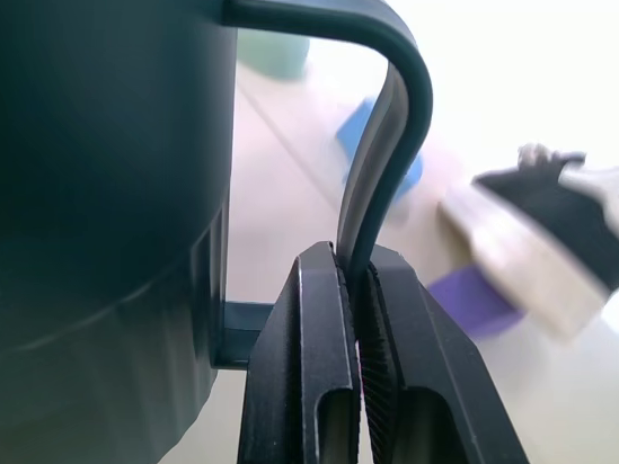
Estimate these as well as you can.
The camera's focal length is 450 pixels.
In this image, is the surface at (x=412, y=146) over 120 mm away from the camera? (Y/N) N
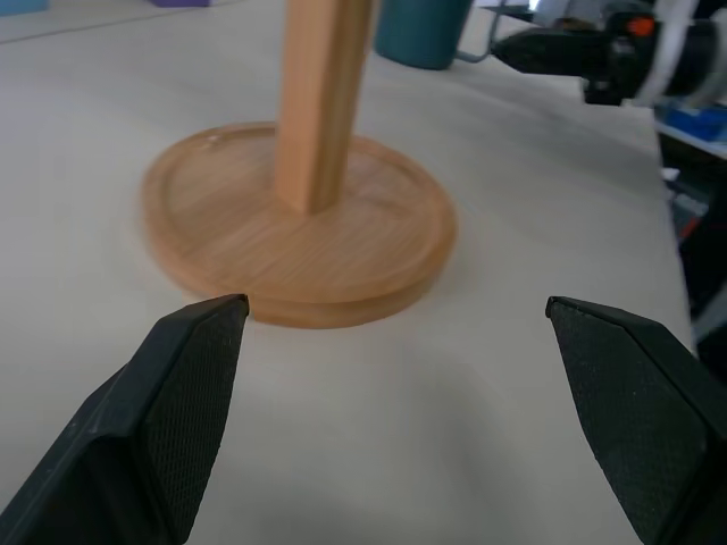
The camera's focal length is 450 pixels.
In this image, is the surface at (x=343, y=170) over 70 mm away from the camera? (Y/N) Y
